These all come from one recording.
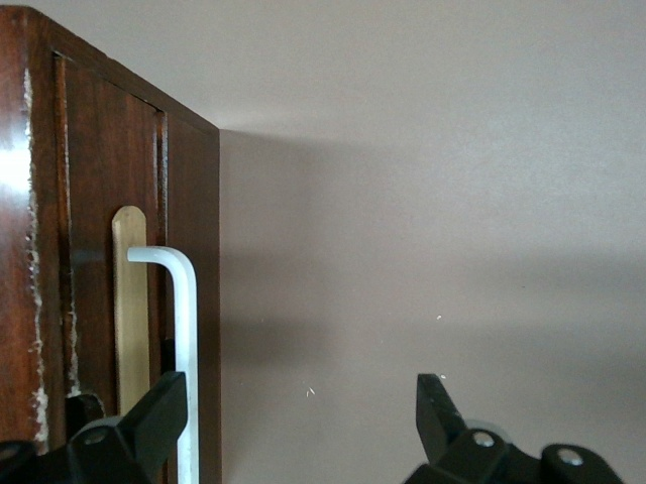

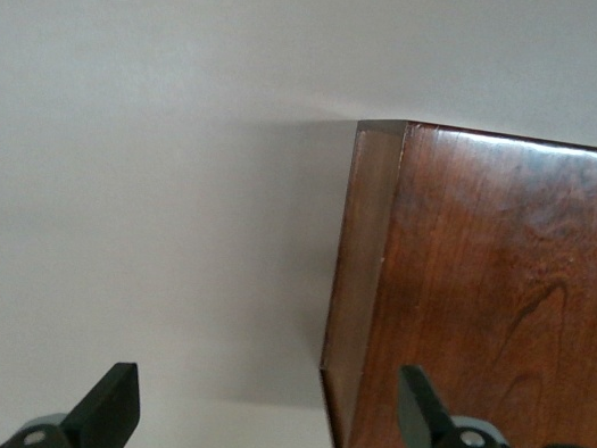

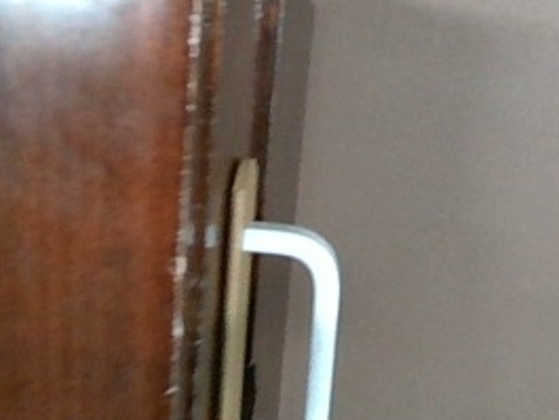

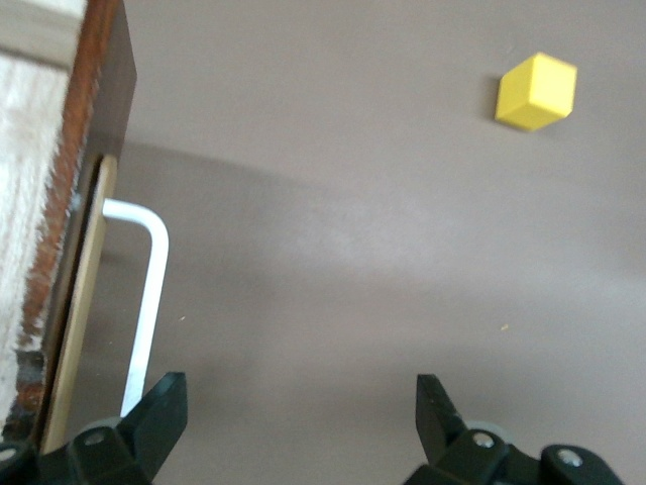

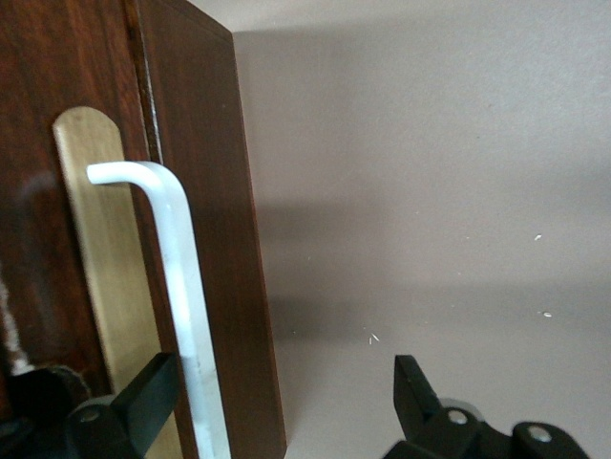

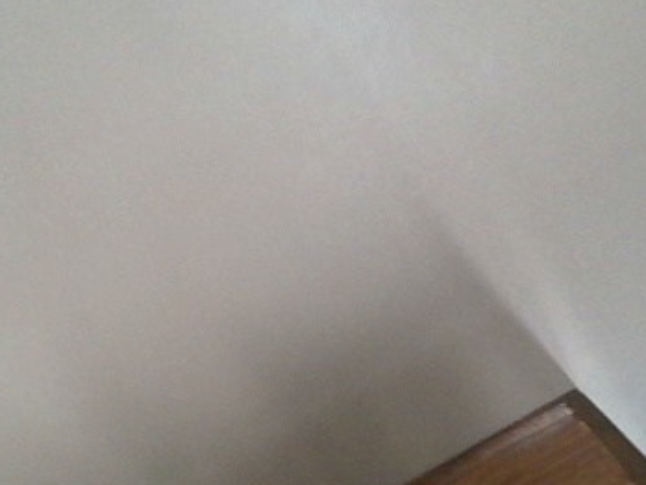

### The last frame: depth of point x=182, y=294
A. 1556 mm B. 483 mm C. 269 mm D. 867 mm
B.

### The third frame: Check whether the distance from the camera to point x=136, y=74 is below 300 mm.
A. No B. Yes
B.

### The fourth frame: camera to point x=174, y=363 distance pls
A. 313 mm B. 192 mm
A.

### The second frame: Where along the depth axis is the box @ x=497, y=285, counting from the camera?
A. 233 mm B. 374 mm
B.

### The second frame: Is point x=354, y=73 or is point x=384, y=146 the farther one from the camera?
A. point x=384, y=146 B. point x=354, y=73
B.

